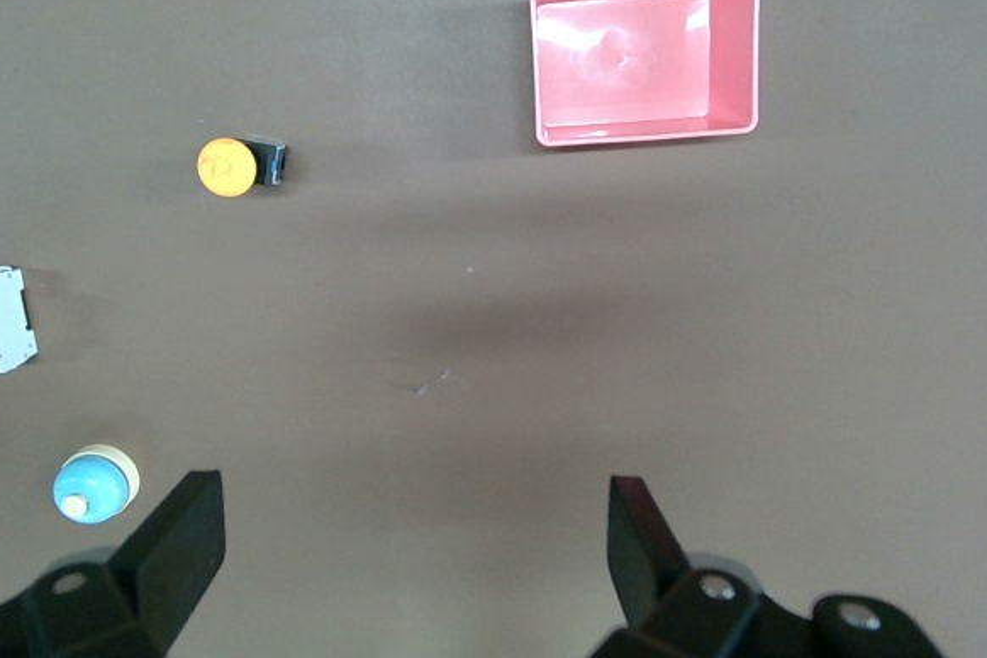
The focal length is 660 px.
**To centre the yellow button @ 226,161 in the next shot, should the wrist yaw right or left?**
left

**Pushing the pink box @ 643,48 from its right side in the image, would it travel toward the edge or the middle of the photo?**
the middle

